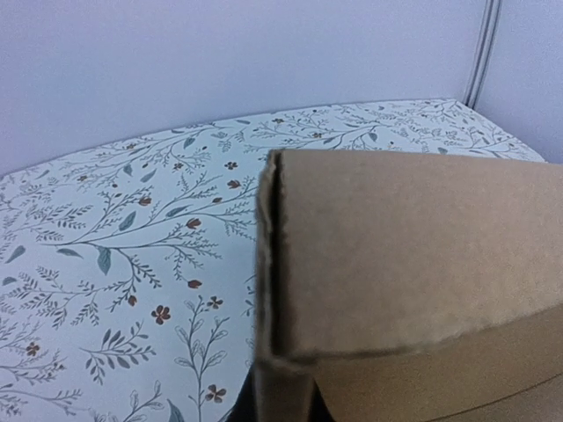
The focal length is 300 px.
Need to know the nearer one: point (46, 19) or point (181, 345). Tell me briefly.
In the comparison between point (46, 19) and point (181, 345), the closer to the camera is point (181, 345).
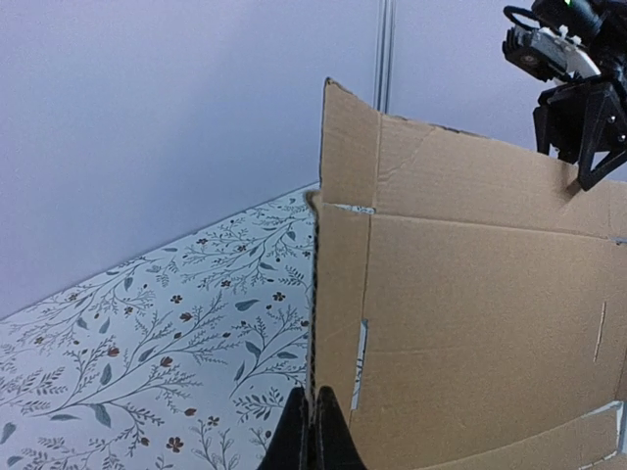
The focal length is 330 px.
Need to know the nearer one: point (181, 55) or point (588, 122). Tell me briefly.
In the comparison between point (181, 55) and point (588, 122), the closer to the camera is point (588, 122).
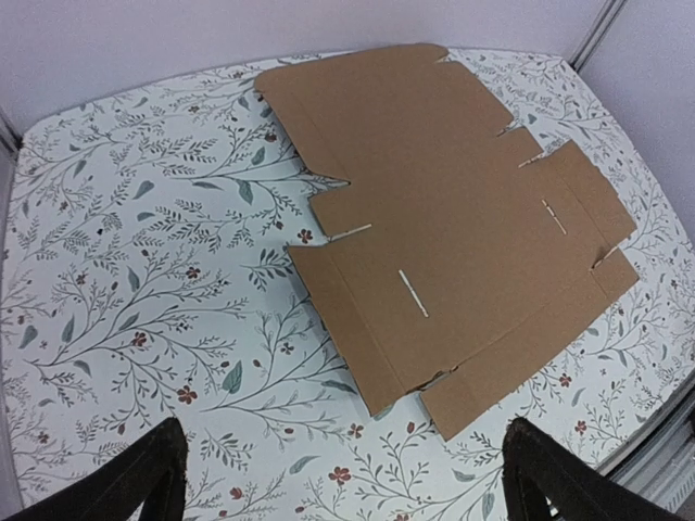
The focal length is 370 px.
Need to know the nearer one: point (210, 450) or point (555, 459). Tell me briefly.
In the comparison between point (210, 450) and point (555, 459), the closer to the camera is point (555, 459).
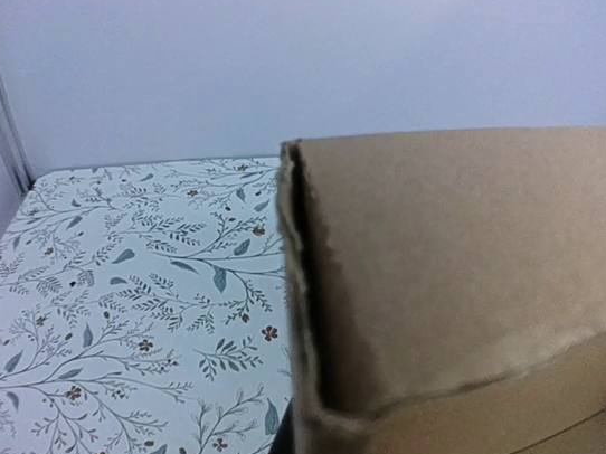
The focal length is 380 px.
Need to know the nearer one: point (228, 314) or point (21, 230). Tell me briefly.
In the comparison between point (228, 314) and point (21, 230), the closer to the camera is point (228, 314).
